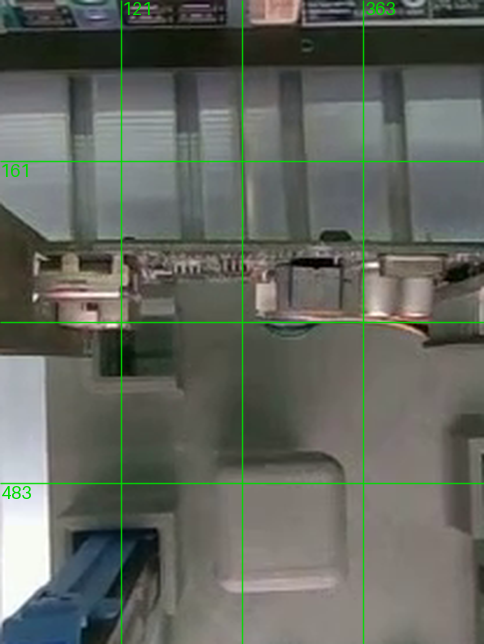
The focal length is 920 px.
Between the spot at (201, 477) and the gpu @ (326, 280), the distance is 20 centimeters.
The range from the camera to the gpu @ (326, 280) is 15 centimeters.
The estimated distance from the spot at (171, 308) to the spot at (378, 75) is 13 centimeters.
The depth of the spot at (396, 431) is 34 centimeters.
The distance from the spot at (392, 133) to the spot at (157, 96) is 9 centimeters.
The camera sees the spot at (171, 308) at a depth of 31 centimeters.
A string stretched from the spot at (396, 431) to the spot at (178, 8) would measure 17 centimeters.
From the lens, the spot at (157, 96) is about 35 centimeters away.
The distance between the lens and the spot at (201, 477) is 34 centimeters.
